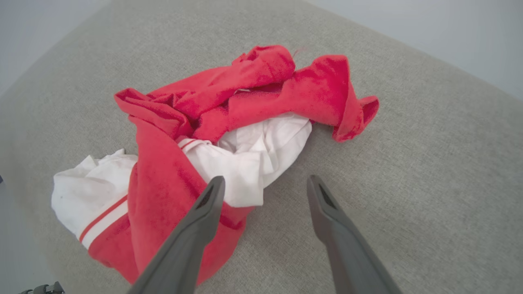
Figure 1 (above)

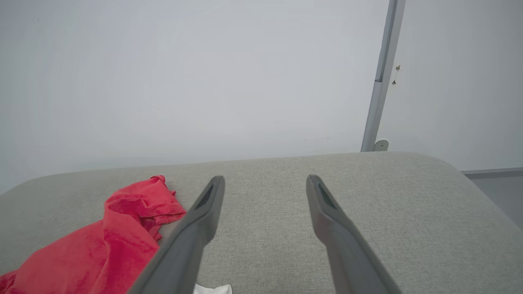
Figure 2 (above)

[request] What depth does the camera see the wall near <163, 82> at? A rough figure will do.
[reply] 512 mm.
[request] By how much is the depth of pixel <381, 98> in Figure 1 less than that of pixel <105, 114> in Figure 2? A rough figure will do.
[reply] 348 mm.
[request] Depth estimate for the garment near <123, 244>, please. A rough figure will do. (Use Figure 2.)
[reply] 246 mm.
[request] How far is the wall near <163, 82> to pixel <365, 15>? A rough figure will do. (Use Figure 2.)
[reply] 493 mm.
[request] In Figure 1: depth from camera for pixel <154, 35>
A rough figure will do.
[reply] 302 mm.
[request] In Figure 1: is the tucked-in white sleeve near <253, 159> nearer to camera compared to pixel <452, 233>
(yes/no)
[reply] Yes.
